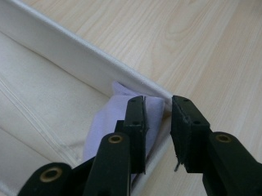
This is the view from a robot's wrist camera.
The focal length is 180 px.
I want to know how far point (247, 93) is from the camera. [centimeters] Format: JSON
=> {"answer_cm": 23.8}
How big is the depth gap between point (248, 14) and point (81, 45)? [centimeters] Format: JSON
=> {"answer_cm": 14.3}
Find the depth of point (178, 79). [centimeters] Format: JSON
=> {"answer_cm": 23.7}
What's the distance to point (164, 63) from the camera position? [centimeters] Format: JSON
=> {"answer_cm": 24.3}
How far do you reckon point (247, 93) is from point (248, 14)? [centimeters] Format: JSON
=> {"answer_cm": 14.2}
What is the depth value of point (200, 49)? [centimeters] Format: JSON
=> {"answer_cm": 25.3}
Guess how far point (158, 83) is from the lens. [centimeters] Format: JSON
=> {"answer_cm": 23.4}
